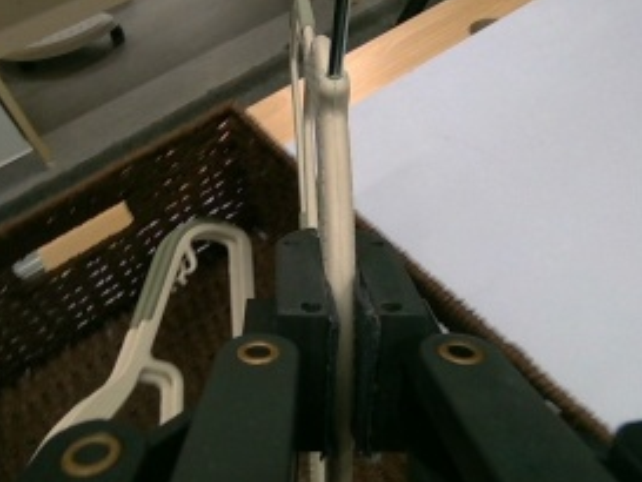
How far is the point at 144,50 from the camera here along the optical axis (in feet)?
5.596

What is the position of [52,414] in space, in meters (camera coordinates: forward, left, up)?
(0.322, 0.178, -0.116)

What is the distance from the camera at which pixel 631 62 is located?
51.5cm

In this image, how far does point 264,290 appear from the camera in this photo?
37.5 centimetres

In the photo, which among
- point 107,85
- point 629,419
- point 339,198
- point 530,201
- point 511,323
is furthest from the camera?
point 107,85

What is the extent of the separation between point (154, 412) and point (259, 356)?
28.2cm

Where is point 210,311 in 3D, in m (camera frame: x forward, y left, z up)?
(0.363, 0.080, -0.051)

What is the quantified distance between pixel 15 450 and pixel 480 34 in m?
0.570

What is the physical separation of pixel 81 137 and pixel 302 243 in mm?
1537

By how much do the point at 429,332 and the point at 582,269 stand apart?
339 millimetres

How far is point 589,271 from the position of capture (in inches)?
14.70

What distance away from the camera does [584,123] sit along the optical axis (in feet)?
1.530

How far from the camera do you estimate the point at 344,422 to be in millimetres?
87

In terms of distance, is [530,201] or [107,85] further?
[107,85]

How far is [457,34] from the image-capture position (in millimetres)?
594

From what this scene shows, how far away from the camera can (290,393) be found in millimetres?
63

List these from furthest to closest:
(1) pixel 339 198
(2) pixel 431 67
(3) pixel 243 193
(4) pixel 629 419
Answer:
1. (2) pixel 431 67
2. (3) pixel 243 193
3. (4) pixel 629 419
4. (1) pixel 339 198

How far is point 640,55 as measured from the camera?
52.0cm

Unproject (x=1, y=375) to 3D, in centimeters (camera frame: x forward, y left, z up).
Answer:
(33.1, 22.0, -9.3)

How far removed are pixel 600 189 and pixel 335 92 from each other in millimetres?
398

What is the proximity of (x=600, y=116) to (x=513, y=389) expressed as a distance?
1.574 feet

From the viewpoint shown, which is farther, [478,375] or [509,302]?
[509,302]
